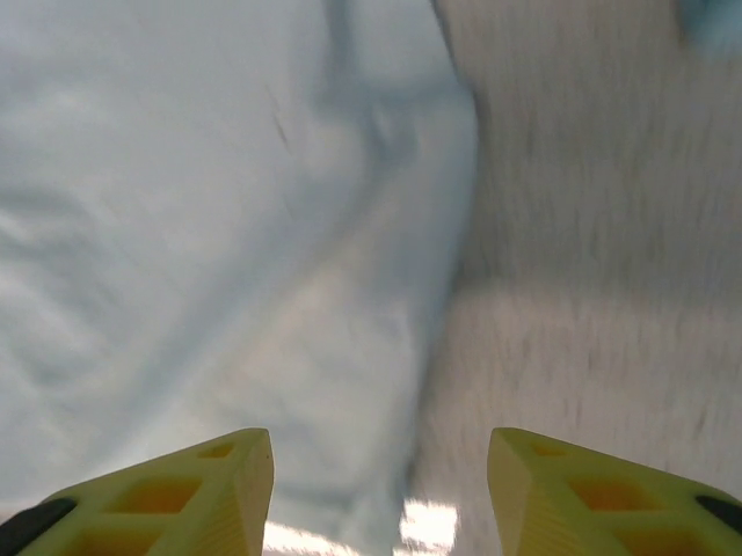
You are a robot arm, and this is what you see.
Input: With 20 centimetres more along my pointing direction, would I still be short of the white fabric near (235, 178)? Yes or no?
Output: No
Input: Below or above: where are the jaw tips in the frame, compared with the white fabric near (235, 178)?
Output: Below
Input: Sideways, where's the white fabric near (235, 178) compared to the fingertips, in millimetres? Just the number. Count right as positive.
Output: -58
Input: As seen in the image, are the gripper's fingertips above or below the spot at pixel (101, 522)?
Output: Above
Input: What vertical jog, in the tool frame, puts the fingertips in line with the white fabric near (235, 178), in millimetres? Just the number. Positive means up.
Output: 28
